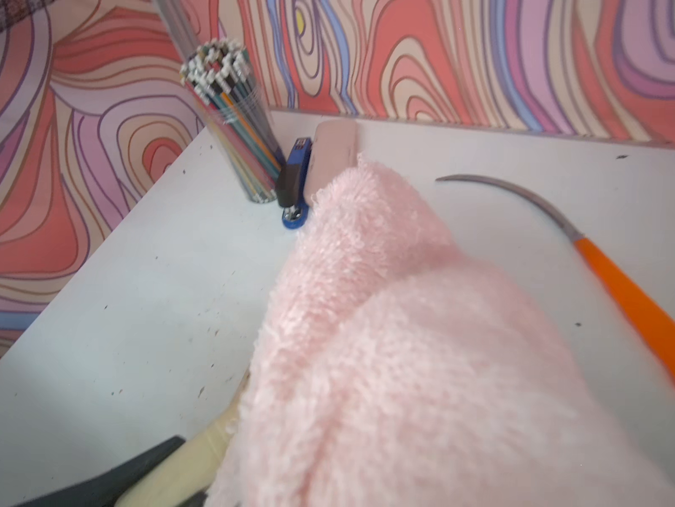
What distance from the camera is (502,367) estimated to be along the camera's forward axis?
5.3cm

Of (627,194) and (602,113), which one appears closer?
(627,194)

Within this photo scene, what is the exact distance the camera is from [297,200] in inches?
14.99

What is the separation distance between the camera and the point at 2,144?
0.370 meters

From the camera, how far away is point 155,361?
1.098 ft

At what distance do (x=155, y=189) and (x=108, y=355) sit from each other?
29.4 centimetres

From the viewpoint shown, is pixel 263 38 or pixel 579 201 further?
pixel 263 38

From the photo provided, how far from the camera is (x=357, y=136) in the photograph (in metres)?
0.450

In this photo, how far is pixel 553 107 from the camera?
0.423 m

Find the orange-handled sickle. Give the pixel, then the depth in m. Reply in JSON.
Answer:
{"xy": [646, 306], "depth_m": 0.276}

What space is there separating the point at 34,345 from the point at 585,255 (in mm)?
710

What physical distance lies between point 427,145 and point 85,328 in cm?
56.2

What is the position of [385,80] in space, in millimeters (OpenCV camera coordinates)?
(78, -269, 482)

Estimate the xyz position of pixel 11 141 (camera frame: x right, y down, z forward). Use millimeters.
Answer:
(-484, -155, 378)

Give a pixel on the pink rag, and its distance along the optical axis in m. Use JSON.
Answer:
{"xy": [405, 350], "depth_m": 0.054}

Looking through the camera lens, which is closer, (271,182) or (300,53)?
(271,182)

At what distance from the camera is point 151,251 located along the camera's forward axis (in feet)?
1.413

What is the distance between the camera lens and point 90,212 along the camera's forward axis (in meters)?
0.492

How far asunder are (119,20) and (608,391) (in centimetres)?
80.5
